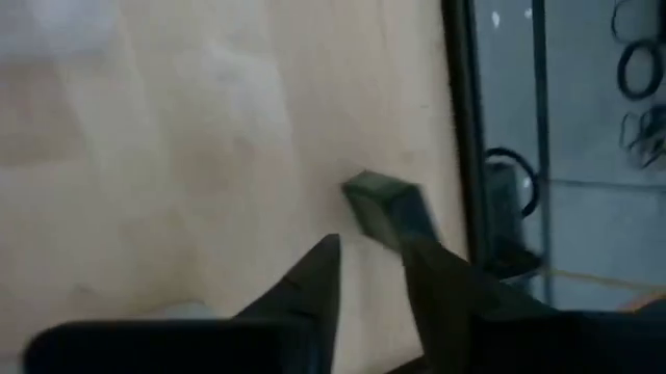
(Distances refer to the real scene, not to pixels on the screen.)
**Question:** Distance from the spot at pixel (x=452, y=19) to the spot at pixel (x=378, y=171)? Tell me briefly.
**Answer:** Roughly 15.2 centimetres.

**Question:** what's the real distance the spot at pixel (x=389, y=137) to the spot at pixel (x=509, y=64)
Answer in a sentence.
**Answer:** The distance is about 135.5 centimetres.

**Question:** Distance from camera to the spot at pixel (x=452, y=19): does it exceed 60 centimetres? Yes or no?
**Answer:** no

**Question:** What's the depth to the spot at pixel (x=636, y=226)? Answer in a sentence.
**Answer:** It's roughly 189.6 centimetres from the lens.

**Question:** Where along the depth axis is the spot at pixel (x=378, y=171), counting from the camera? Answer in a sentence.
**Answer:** The camera is 30.9 centimetres from the spot at pixel (x=378, y=171).

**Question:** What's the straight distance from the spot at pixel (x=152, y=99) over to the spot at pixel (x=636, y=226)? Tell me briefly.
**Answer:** roughly 248.6 centimetres

